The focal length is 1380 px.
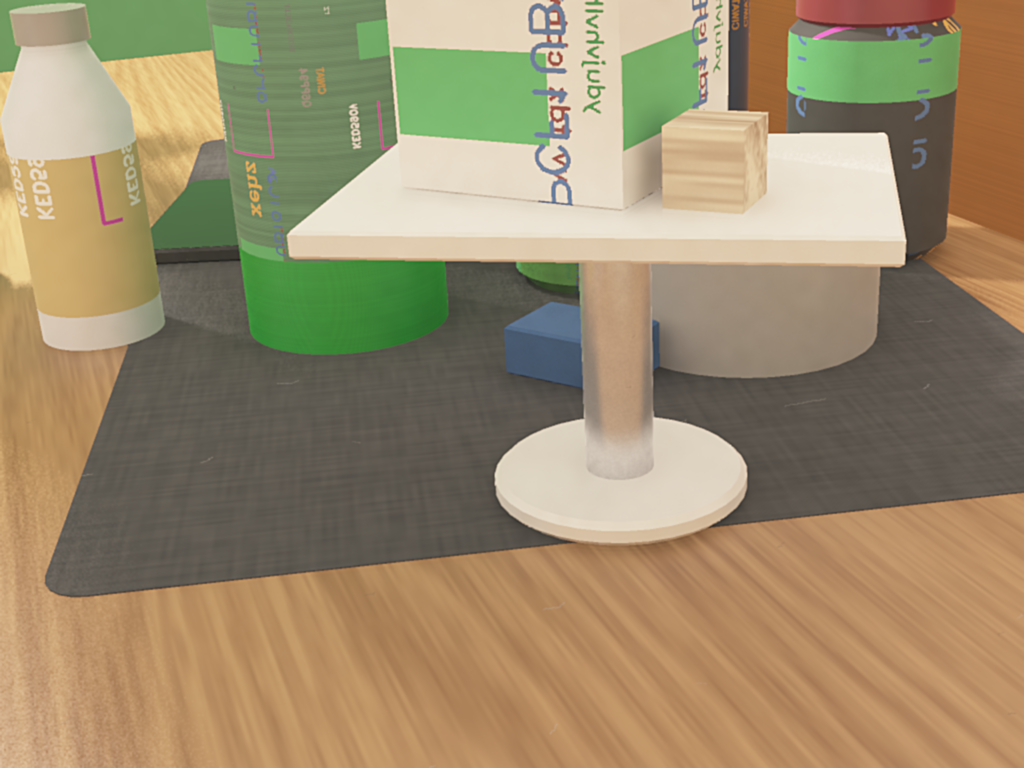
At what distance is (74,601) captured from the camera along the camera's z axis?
39.9 centimetres

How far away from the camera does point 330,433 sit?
1.633 feet

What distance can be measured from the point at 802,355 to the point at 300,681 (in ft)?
0.82

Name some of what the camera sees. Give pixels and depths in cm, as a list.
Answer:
- block (714, 160): 36.2 cm

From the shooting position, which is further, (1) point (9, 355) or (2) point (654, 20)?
(1) point (9, 355)

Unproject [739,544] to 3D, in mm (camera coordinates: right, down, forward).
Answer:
(68, 48, 409)

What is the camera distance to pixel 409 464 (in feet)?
1.54

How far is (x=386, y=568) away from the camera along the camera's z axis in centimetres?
40.7

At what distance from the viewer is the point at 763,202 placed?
0.37 meters

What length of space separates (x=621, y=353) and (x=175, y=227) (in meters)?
0.39

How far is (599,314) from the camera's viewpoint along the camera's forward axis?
1.358ft

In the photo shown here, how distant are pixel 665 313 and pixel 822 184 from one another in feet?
0.48

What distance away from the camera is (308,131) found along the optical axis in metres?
0.54

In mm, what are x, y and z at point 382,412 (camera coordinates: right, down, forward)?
(-48, 11, 513)

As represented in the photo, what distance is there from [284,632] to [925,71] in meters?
0.39

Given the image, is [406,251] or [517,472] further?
[517,472]

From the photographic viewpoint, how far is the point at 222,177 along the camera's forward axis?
2.854ft

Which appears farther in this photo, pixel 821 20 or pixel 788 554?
pixel 821 20
